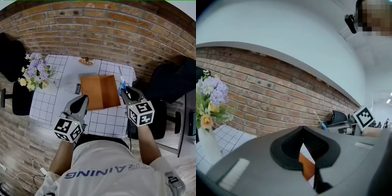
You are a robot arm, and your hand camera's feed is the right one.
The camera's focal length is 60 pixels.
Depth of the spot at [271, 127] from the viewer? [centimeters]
About 45.8 cm
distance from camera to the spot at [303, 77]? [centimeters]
About 53.0 cm
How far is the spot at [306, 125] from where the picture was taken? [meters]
About 0.550 m
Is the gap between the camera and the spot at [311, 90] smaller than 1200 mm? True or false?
True
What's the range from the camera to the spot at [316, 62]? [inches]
About 16.2 in
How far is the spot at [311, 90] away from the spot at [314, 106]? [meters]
About 0.174 m
